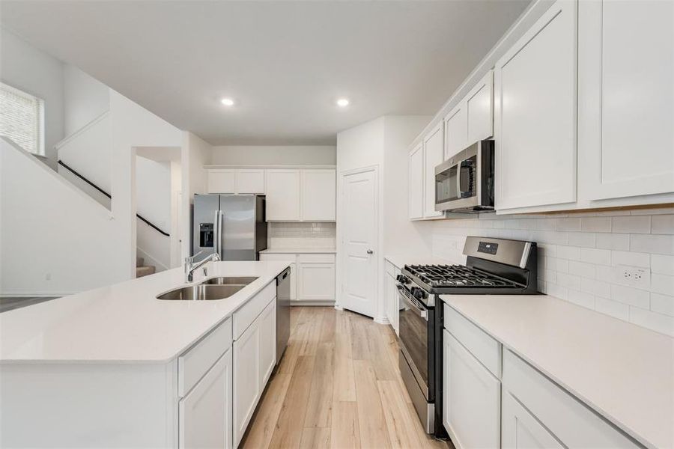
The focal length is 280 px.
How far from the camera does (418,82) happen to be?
9.37 feet

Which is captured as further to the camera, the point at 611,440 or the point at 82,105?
the point at 82,105

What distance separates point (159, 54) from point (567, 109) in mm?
2921

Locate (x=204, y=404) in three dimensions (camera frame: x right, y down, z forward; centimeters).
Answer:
(-54, 74, 116)

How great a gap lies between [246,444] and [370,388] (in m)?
0.99

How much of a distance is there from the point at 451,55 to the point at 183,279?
280cm

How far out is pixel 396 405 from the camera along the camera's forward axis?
2045 millimetres

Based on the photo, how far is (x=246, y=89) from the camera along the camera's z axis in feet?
9.90

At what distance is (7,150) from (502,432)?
7.78m

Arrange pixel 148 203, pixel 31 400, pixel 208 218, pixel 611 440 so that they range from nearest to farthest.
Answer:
pixel 611 440 < pixel 31 400 < pixel 208 218 < pixel 148 203

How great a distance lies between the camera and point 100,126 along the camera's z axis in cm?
655

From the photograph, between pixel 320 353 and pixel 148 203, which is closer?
pixel 320 353

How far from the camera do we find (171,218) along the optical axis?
6.39 meters

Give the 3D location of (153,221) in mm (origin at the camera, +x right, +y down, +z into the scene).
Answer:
(-4329, -79, 6680)

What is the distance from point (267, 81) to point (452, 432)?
10.3 feet

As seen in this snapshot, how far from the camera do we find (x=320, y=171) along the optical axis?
4727 millimetres

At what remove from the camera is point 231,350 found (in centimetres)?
147

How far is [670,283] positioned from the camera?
3.36 ft

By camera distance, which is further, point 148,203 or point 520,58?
point 148,203

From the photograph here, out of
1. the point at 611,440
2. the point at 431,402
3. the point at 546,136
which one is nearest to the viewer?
the point at 611,440

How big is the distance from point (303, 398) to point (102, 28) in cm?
313

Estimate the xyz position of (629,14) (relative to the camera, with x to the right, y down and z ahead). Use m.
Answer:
(0.88, -0.63, 0.85)

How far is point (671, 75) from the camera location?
0.74 m
